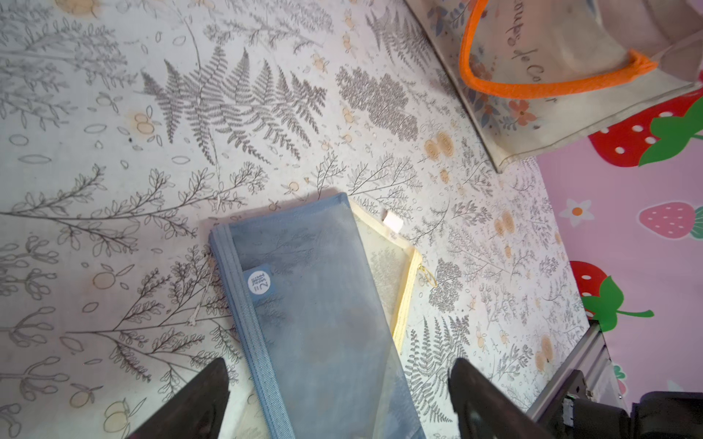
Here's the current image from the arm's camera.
What's the forward offset of the small round label from the fingertips along the tool axis?
[A] 8 centimetres
[B] 14 centimetres
A
In the wrist-mounted camera's frame, is an up or a down shift needed to point at the canvas bag @ [538, 44]?
[A] up
[B] down
A
What is the distance that the fingertips are from the orange handle?
[A] 36 centimetres
[B] 18 centimetres
[C] 9 centimetres
A
Teleop check — nudging the hand 60 centimetres forward, would it still be short of the canvas bag @ [538, 44]?
[A] No
[B] Yes
A
